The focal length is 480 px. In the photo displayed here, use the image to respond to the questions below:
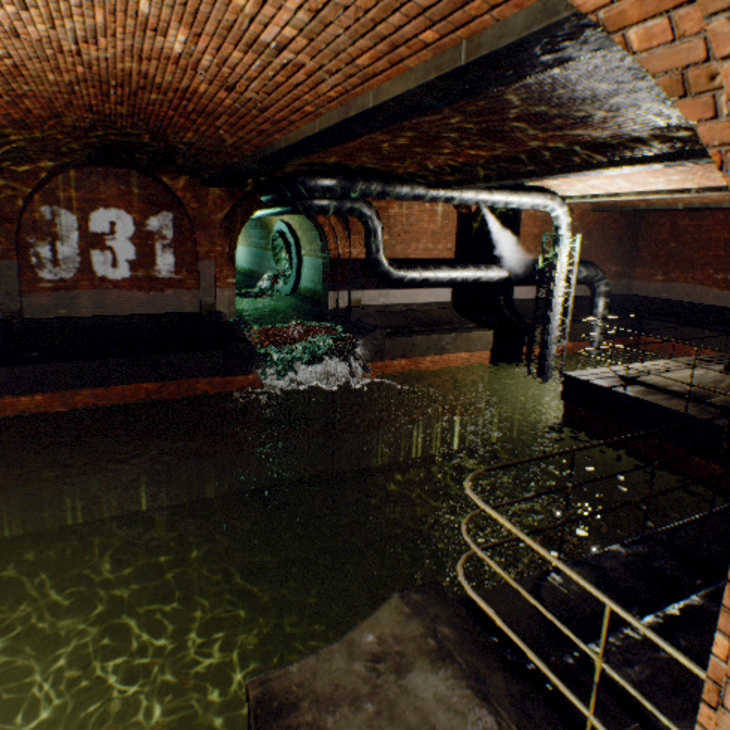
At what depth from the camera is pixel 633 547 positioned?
5460mm

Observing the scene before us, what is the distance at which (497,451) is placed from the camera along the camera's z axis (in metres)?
18.1

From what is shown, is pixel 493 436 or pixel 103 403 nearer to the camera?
pixel 103 403

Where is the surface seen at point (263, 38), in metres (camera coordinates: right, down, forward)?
(-0.78, -2.51, 3.44)

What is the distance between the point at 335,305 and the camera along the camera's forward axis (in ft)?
53.7

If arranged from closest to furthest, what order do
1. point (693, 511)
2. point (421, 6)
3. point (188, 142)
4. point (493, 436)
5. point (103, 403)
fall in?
1. point (421, 6)
2. point (188, 142)
3. point (693, 511)
4. point (103, 403)
5. point (493, 436)

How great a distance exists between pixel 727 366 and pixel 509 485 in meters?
7.74

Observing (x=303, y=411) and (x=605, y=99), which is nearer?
(x=605, y=99)

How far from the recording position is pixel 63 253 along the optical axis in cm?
1218

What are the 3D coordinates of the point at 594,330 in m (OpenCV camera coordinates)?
(8.81, -1.40, 18.95)

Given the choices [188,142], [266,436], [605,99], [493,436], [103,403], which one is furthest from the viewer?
[493,436]

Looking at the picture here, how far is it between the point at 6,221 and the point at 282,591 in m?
11.4

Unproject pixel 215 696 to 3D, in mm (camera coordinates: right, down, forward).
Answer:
(-2821, 6147, 9287)

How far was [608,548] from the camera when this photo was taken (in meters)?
5.40

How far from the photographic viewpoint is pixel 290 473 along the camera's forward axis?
1487 cm

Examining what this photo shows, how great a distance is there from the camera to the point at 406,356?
50.6ft

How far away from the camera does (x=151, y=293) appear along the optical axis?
13.5m

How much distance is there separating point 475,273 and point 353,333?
172 inches

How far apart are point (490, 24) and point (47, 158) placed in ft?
36.9

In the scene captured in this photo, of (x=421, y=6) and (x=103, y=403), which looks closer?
(x=421, y=6)

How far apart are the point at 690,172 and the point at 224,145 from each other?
31.5ft

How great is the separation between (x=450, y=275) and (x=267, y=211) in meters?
6.38

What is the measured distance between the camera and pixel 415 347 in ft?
50.8
